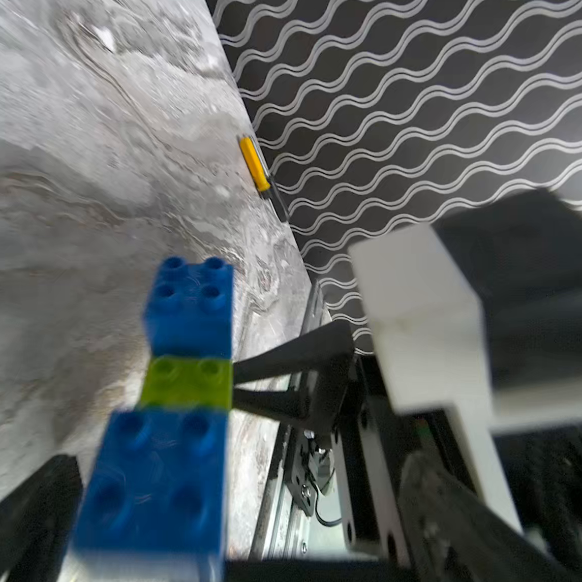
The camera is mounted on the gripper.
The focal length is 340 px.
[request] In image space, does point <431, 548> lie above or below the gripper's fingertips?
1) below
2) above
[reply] 1) below
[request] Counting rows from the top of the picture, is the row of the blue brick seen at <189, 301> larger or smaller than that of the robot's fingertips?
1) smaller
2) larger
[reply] 1) smaller
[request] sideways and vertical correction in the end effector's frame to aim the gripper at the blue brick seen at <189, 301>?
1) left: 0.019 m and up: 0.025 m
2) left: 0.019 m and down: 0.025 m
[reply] 1) left: 0.019 m and up: 0.025 m
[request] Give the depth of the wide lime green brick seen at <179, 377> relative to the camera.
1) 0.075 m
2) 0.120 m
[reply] 2) 0.120 m
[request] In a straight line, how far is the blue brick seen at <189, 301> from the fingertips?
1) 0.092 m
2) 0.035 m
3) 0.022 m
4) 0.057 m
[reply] 4) 0.057 m
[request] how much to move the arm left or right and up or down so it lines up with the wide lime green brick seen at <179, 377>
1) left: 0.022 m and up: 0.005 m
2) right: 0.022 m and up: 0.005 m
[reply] 1) left: 0.022 m and up: 0.005 m
